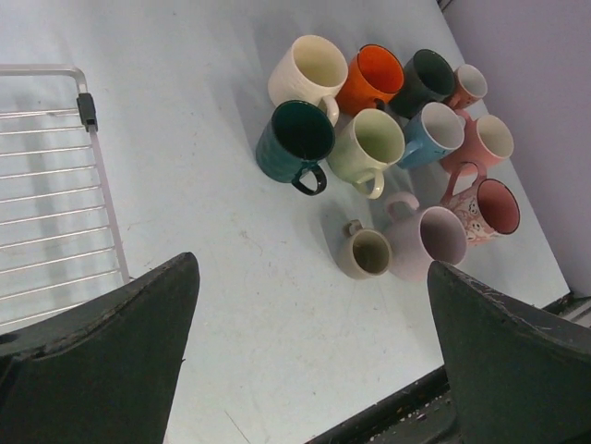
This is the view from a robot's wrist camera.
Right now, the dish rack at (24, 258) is forty centimetres from the gripper tips.
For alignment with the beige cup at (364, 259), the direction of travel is right.
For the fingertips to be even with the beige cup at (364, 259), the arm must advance twenty-four centimetres.
